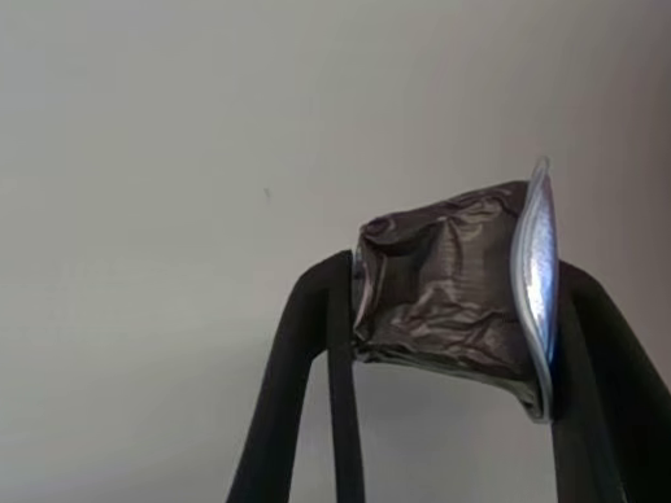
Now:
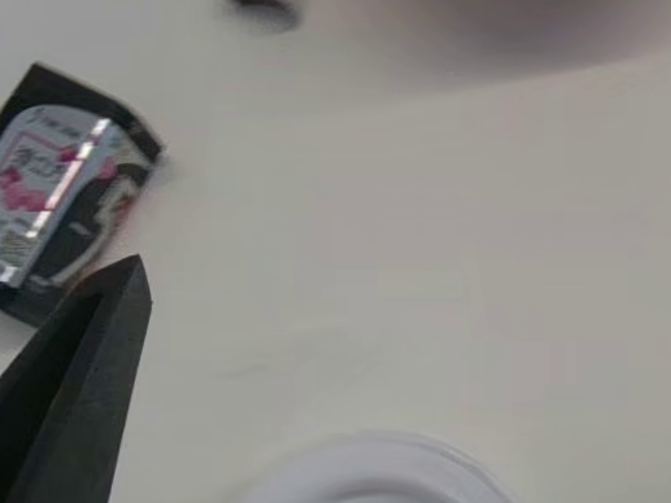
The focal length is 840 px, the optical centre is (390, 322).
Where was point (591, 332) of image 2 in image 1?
out of view
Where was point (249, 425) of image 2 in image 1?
out of view
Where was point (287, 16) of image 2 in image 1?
[443, 408]
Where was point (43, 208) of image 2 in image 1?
out of view
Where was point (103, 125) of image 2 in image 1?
out of view
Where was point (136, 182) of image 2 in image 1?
out of view
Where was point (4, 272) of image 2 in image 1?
out of view
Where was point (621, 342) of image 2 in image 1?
out of view
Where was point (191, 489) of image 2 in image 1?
out of view
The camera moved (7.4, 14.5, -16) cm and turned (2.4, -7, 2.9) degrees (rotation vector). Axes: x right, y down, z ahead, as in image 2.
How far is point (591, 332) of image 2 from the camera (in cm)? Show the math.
Same point in image 1: out of view, so can't triangulate
Depth by eye ~ 29.2 cm
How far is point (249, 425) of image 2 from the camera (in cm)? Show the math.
Same point in image 1: out of view, so can't triangulate
Depth by eye ~ 29.2 cm
